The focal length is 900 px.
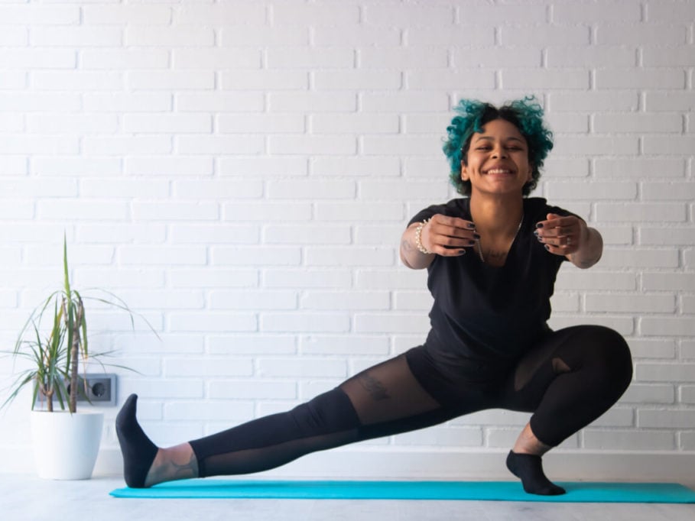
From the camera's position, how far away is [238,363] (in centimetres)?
354

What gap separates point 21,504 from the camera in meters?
2.81

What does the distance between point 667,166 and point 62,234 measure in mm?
2398

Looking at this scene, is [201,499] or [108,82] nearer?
[201,499]

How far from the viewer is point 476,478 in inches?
134

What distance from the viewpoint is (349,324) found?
3526mm

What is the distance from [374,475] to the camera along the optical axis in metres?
3.47

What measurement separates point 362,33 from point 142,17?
89 cm

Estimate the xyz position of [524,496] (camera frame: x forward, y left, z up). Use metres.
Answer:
(2.87, -0.56, -0.75)

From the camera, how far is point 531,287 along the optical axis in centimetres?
283

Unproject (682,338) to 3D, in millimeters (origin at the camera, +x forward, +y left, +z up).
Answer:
(3481, -1286, -298)

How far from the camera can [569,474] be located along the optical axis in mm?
3446

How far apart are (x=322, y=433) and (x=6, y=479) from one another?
1290 millimetres

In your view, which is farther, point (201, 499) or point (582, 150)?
point (582, 150)

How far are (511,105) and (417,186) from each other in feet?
2.10

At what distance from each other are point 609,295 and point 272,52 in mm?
1630

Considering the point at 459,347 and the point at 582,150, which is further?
the point at 582,150

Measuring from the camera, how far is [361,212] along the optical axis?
3.55m

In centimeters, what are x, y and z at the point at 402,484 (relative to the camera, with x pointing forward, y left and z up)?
(314, -19, -78)

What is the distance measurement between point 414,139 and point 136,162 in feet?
3.64

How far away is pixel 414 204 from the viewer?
3541mm
